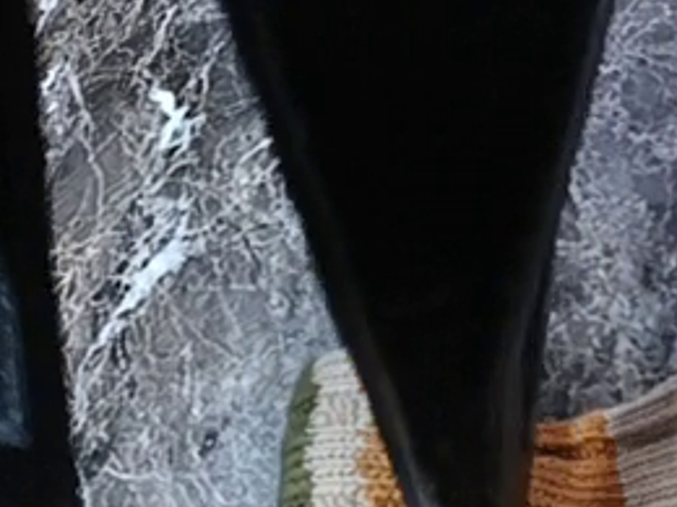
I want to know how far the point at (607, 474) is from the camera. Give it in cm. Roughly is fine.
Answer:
Approx. 10 centimeters
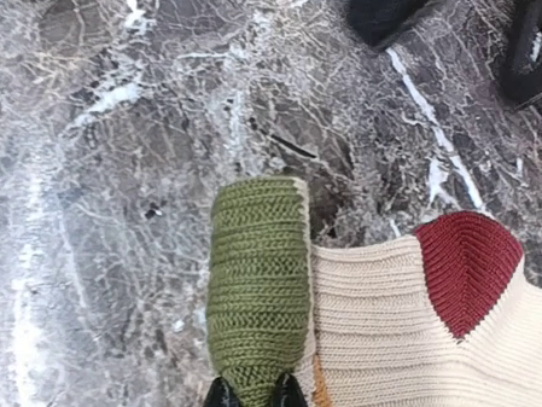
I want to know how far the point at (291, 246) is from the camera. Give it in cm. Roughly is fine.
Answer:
Approx. 9 centimeters
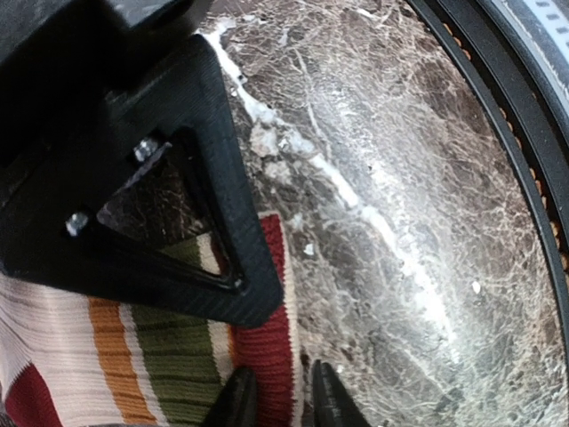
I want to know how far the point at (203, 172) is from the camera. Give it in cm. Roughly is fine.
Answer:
Approx. 7 centimeters
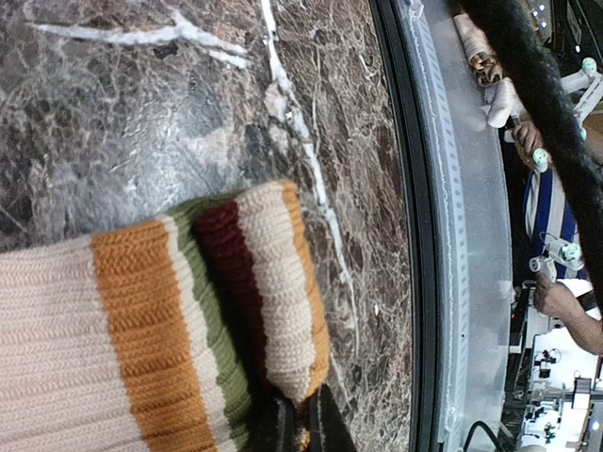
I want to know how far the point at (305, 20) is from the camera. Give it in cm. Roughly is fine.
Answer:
Approx. 13 centimeters
